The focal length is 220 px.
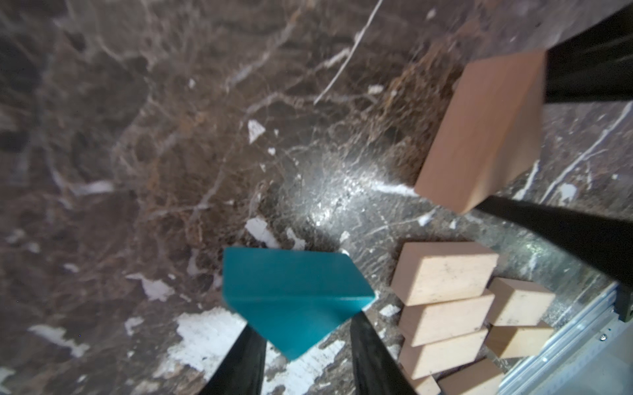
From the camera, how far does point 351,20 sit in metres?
0.079

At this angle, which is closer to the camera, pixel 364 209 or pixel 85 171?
pixel 85 171

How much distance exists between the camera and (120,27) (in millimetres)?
62

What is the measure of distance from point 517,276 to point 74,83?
0.896ft

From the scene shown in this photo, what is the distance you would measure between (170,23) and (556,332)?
0.406 metres

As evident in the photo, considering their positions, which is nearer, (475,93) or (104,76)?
(104,76)

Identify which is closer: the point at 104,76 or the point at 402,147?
the point at 104,76

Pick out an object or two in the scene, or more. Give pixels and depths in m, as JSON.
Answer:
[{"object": "blue triangle", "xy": [294, 293], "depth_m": 0.072}]

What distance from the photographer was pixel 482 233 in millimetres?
144

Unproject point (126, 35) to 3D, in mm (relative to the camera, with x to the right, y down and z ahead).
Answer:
(-52, -43, 63)

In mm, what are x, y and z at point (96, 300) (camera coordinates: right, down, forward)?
(-81, 36, 83)

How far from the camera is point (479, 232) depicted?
142mm

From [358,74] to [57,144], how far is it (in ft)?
0.330

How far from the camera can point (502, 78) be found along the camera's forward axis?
81mm

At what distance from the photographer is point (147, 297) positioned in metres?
0.089

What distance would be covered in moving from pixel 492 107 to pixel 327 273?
85mm

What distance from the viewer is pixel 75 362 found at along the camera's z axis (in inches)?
3.49

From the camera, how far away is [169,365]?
0.103m
